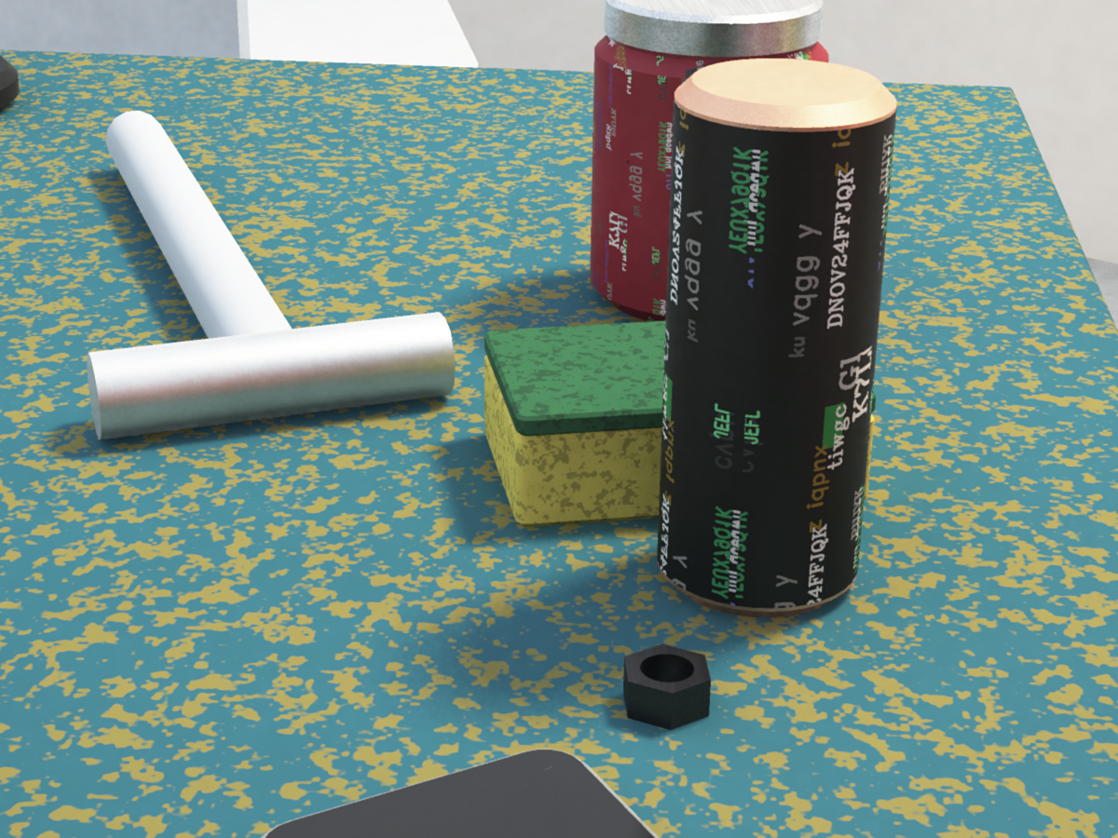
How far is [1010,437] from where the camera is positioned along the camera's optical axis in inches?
23.90

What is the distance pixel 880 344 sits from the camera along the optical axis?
0.676 meters

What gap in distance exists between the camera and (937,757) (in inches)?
17.55

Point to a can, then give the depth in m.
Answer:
(771, 331), 0.467 m

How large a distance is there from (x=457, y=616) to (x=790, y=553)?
8.6cm

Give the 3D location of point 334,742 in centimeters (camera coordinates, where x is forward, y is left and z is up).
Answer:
(44.8, 5.1, -7.4)

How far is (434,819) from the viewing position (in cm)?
40.8

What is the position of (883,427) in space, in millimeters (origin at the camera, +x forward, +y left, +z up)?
(612, -101, -3)

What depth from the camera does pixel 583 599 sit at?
511 millimetres

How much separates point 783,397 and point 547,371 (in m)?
0.106

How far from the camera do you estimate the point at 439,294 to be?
71.6cm

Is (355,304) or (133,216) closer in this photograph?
(355,304)

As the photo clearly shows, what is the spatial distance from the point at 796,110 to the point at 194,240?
0.306 meters

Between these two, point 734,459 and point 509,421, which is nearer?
point 734,459

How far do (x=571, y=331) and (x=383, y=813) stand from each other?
21.4cm

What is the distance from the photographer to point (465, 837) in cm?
40.2

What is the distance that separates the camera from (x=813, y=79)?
47.0cm

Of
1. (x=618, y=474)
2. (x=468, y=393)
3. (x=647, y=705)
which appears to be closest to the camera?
(x=647, y=705)
